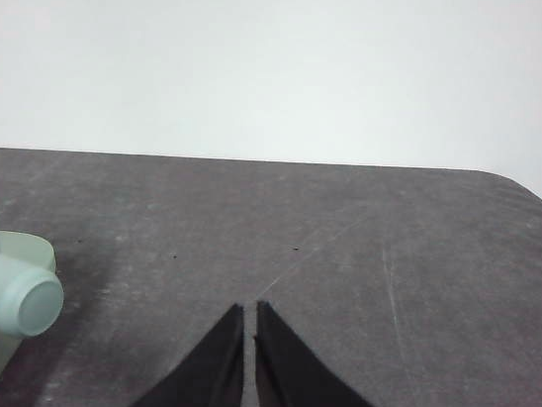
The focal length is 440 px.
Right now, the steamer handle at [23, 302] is 115 mm from the gripper tips.
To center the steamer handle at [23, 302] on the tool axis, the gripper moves 95 mm to the left and 31 mm down.
